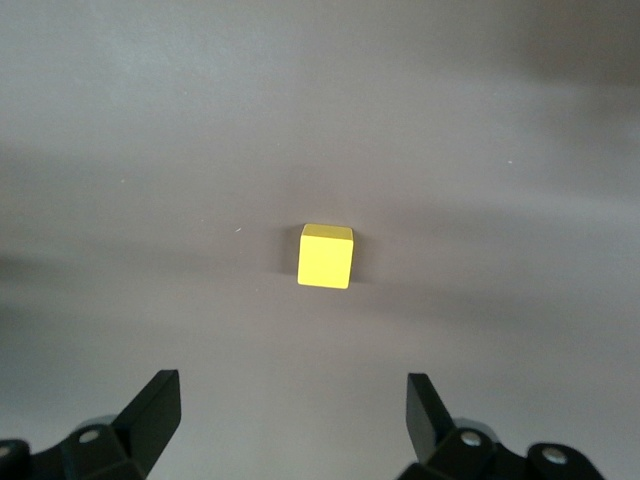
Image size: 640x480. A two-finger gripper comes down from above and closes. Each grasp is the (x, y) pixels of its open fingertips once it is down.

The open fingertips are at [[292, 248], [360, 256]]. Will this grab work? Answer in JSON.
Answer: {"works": true}

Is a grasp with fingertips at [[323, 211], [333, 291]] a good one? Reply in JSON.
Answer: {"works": true}

